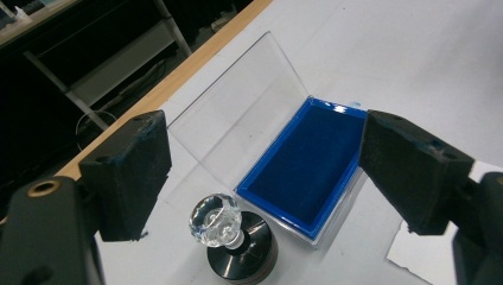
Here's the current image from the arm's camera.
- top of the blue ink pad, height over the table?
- ~1.6 centimetres
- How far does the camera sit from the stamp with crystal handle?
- ~18.6 centimetres
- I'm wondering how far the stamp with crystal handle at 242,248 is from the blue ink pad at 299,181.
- ~7.4 centimetres
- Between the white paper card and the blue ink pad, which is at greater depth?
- the blue ink pad
